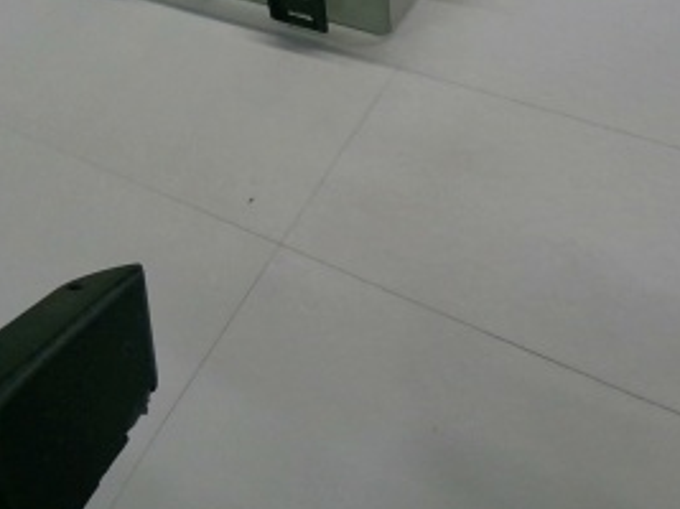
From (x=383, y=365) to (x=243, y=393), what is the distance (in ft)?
0.145

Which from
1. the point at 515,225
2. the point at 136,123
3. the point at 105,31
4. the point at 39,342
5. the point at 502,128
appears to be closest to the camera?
the point at 39,342

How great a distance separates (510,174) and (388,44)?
84 mm

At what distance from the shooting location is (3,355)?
0.066m

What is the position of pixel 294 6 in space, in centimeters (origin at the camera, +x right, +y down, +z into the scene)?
(-1.9, -10.3, 23.0)

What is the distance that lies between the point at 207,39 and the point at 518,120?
14.4 centimetres

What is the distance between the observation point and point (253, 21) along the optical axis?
0.256 meters

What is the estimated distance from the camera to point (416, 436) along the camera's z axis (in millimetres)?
159

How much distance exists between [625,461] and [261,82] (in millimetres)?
193

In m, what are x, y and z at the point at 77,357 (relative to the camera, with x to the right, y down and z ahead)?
(-0.033, 0.013, 0.072)

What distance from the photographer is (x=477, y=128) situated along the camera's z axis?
208 millimetres

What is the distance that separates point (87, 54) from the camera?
262mm

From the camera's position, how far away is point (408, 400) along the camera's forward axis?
0.538 ft

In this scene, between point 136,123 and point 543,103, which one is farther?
point 136,123

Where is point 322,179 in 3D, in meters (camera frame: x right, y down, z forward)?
(-0.006, -0.028, 0.208)

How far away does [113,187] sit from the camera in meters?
0.221

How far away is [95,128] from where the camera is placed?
23.9 centimetres

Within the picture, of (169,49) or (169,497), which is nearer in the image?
(169,497)

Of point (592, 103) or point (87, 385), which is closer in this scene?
point (87, 385)

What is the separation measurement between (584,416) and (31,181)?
0.221 m

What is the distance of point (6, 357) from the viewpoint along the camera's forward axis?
65 millimetres

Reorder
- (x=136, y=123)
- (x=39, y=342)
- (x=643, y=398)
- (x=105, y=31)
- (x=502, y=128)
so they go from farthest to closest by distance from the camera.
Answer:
(x=105, y=31) > (x=136, y=123) > (x=502, y=128) > (x=643, y=398) > (x=39, y=342)

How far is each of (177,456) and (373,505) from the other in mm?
60
